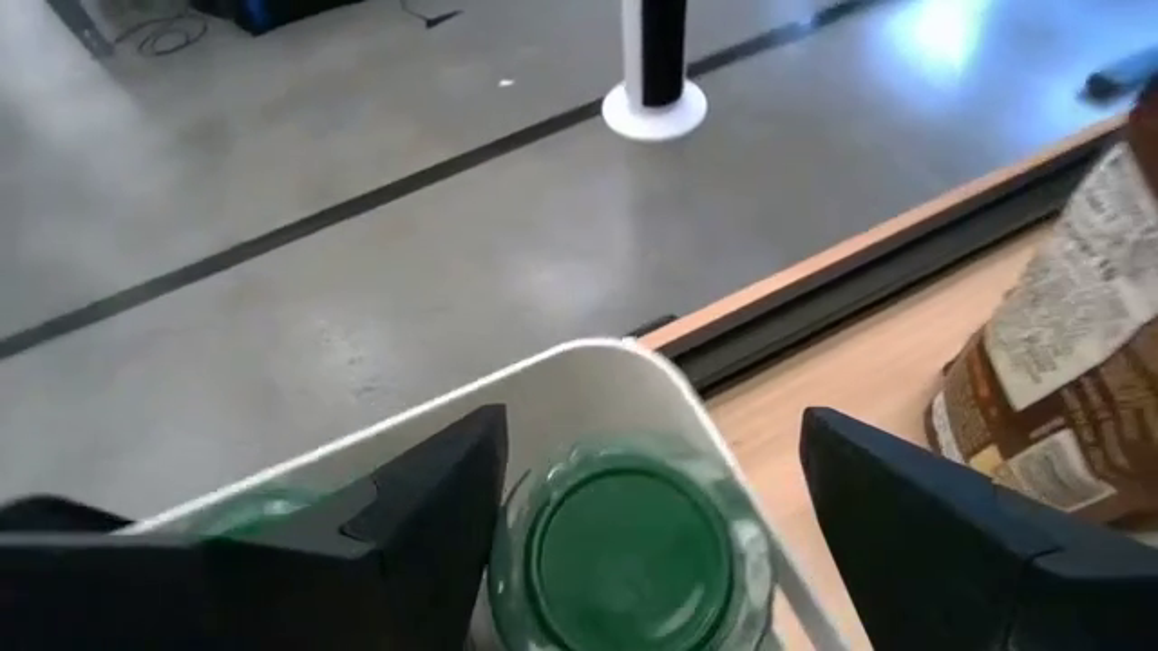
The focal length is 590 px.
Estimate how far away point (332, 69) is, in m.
1.95
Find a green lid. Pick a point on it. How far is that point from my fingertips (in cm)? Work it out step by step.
Where the fingertips would meet: pixel (638, 433), depth ~ 11.0 cm
Green lid: pixel (628, 559), depth ~ 9.0 cm
Ahead = object depth - fingertip depth = 9.0 - 11.0 = -2.0 cm
Right of the fingertips ~ -0.3 cm
Down from the fingertips ~ 1.6 cm
Total distance = sqrt(ahead**2 + right**2 + down**2) = sqrt((-2.0)**2 + (-0.3)**2 + 1.6**2) = 2.6 cm
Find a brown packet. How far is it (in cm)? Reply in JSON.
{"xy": [1043, 409], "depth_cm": 15.7}
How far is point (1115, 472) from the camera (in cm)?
14.0
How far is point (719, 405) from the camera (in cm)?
22.2
